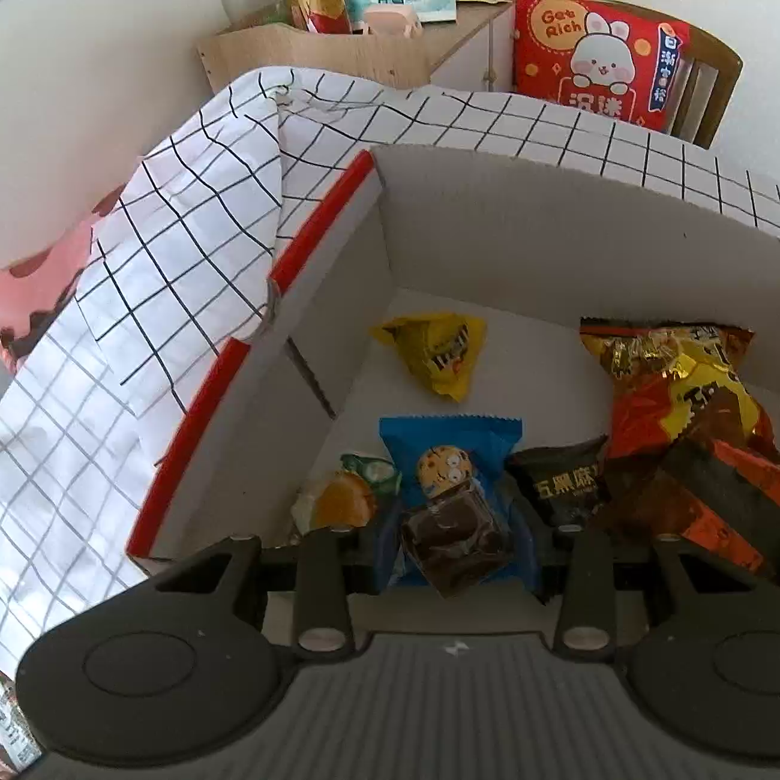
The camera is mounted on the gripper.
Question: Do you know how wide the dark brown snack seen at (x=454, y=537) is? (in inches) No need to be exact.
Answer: 1 inch

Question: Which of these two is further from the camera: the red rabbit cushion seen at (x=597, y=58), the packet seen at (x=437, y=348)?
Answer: the red rabbit cushion

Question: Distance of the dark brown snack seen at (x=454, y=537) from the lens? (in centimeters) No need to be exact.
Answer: 14 centimeters

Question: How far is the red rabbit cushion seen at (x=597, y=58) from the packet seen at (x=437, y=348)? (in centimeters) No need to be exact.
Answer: 80 centimeters

